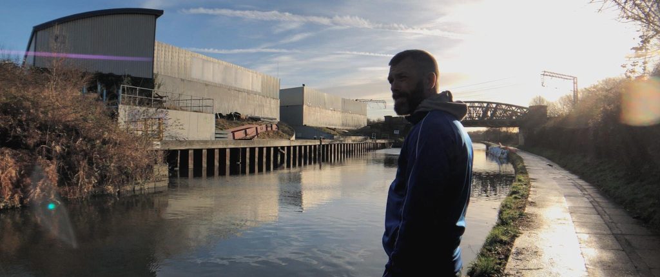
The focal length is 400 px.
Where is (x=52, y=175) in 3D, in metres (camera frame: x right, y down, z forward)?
(-7.44, 0.99, 10.73)

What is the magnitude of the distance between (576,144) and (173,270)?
82.6 ft

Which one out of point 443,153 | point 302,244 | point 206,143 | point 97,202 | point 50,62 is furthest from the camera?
point 206,143

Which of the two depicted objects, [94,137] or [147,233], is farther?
[94,137]

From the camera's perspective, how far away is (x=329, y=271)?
6449 mm

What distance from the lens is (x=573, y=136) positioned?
25.4 metres

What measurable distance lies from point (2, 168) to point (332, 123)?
6071cm

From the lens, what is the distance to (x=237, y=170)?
2302 centimetres

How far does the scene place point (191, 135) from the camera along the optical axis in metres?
24.9

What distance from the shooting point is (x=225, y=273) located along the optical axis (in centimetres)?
628

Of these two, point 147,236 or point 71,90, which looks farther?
point 71,90

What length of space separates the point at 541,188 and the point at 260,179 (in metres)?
12.0

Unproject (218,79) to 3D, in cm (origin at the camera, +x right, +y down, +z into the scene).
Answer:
(-1038, -554, 3738)

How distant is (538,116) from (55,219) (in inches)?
2560

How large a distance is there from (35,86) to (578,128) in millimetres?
26815

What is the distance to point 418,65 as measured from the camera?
2.10 m

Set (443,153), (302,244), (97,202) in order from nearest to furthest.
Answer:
1. (443,153)
2. (302,244)
3. (97,202)

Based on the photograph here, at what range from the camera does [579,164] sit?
64.4 ft

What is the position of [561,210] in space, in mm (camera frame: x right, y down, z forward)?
(5155, 1606, 8906)

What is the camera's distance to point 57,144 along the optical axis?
11.3m

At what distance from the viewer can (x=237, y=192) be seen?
14828 mm

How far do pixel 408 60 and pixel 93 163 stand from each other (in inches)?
491
